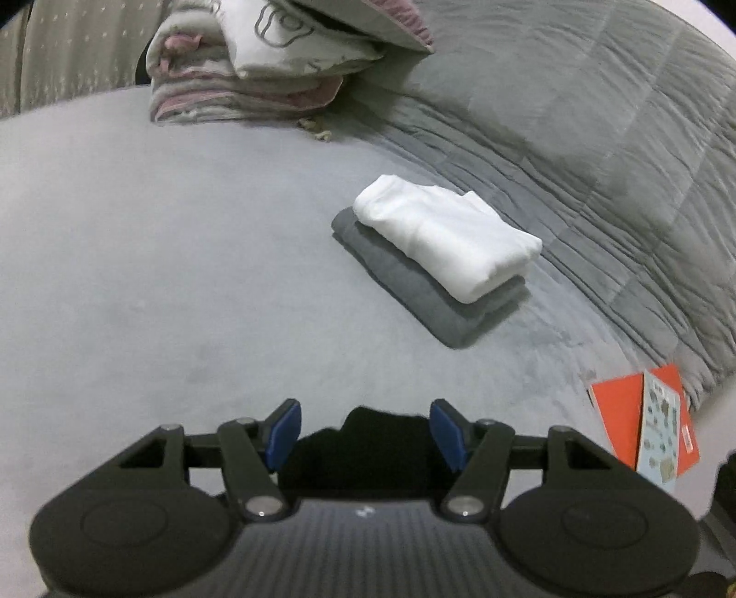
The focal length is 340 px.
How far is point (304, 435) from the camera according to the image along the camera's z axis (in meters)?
0.214

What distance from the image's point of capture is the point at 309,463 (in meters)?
0.197

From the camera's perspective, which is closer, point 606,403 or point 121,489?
point 121,489

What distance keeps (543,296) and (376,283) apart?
0.245 metres

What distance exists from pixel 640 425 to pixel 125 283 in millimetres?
560

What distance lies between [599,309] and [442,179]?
0.368 meters

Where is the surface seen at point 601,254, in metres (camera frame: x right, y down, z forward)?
(0.375, -0.110, 0.451)

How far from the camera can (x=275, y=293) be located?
0.980 ft

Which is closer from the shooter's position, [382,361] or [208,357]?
[208,357]

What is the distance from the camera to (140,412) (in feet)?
0.606

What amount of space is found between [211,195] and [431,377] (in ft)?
1.115

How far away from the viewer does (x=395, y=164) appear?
0.612 meters

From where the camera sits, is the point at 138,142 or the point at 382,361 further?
the point at 138,142

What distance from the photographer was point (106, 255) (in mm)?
264

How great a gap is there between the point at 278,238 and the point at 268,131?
0.417 metres

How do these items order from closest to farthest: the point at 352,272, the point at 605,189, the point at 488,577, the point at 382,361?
the point at 488,577
the point at 382,361
the point at 352,272
the point at 605,189

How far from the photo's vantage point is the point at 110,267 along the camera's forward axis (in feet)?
0.837

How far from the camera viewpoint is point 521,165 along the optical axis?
0.513 meters

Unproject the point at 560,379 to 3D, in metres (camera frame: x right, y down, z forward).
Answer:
(0.208, 0.060, 0.325)

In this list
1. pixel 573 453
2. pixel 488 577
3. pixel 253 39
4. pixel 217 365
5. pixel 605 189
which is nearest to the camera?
pixel 488 577

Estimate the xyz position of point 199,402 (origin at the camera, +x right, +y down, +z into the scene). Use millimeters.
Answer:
(-111, 53, 207)

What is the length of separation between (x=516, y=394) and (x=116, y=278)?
1.251 ft

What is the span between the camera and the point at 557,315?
410 mm
